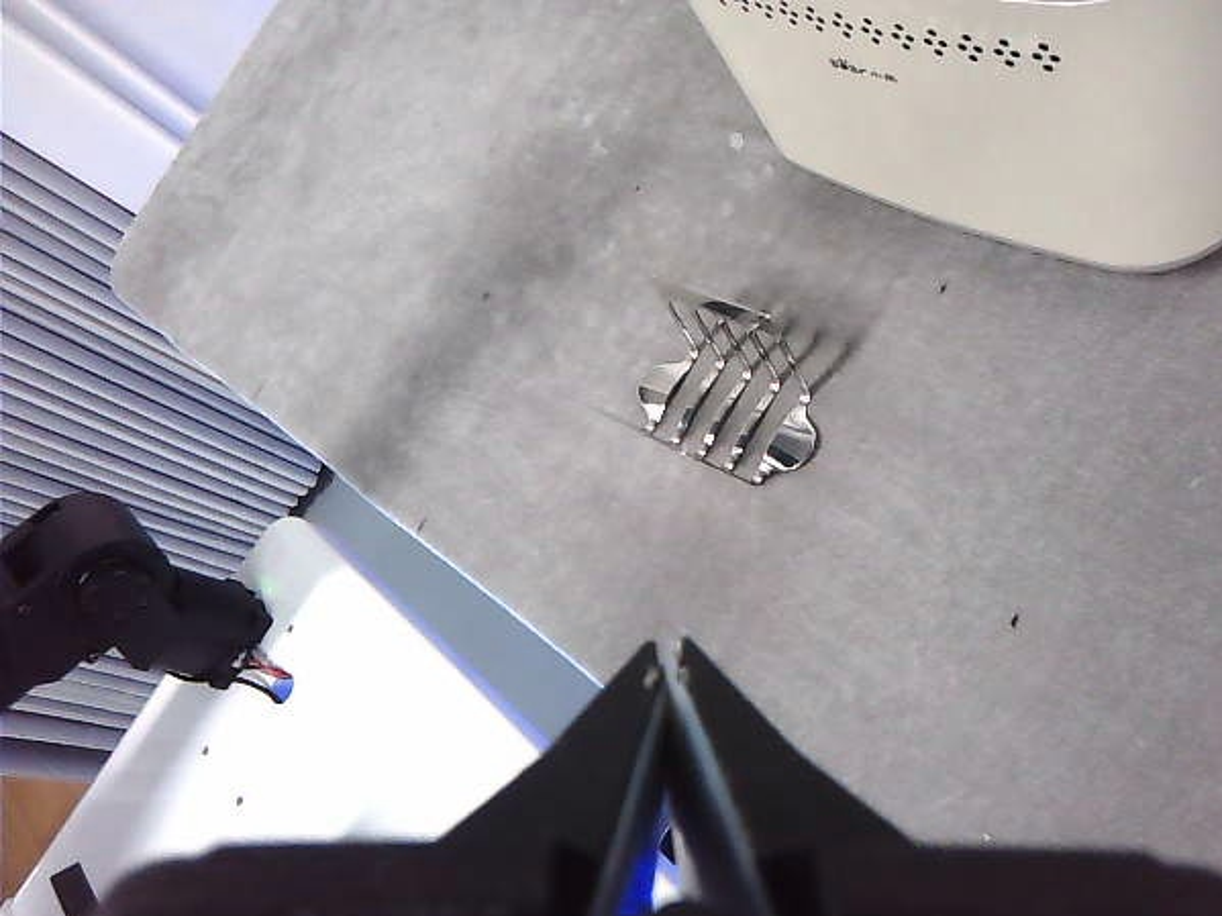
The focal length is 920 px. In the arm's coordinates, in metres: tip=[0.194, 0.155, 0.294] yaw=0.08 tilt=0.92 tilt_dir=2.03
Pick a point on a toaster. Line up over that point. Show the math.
Toaster: pixel (1116, 133)
Where the gripper would land: (987, 863)
Offset right in the image ≈ 0.090 m
Offset up in the image ≈ 0.220 m
Image right, in the arm's axes = (cos(yaw), sin(yaw)) = (cos(0.08), sin(0.08)) = (0.997, 0.080)
Image up, in the arm's axes = (-sin(yaw), cos(yaw)) = (-0.080, 0.997)
Move = offset right × image right + offset up × image up = 0.090 × (0.997, 0.080) + 0.220 × (-0.080, 0.997) = (0.072, 0.227) m
New position = tip + move = (0.194, 0.155) + (0.072, 0.227) = (0.266, 0.382) m
Distance to move = √(0.072² + 0.227²) = 0.238 m
Already lined up (within 0.02 m)? 0.238 ≥ 0.02, so no
